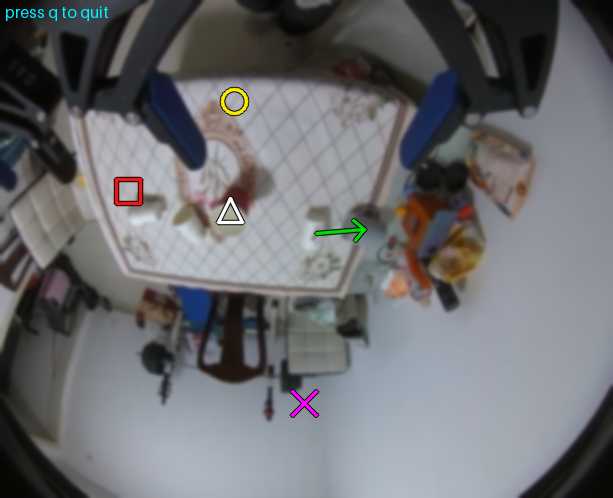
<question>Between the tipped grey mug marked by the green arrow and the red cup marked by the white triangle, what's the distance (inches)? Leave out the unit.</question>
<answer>12.9</answer>
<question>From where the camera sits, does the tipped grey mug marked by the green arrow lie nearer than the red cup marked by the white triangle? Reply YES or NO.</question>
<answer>NO</answer>
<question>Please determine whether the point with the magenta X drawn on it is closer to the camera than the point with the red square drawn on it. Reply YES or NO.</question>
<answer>NO</answer>
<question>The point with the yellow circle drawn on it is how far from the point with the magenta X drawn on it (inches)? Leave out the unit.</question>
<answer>94.0</answer>
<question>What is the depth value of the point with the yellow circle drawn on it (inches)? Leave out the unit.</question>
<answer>16.5</answer>
